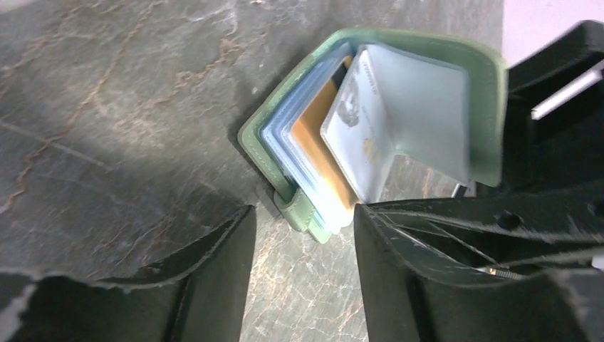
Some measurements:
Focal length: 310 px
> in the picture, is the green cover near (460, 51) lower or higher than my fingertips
higher
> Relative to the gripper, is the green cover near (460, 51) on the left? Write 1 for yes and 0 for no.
0
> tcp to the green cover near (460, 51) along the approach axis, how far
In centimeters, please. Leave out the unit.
3.1
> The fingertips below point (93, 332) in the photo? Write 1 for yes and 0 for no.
0
